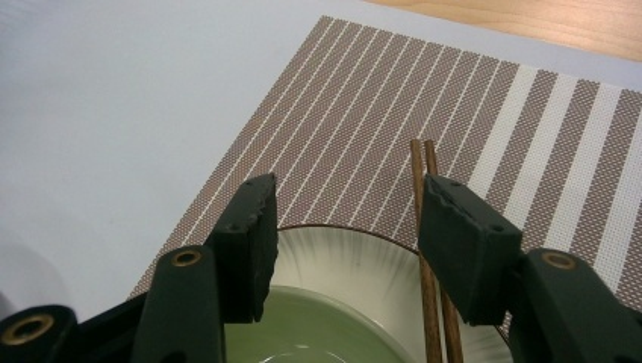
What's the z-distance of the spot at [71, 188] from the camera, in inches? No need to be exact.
The spot at [71, 188] sits about 10 inches away.
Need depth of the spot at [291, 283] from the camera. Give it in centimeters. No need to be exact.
The spot at [291, 283] sits about 18 centimeters away.
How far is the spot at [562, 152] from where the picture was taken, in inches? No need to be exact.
Approximately 7 inches.
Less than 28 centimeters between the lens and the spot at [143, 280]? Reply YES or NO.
YES
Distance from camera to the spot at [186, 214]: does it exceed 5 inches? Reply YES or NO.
YES
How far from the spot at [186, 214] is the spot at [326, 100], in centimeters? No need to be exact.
Close to 12 centimeters.
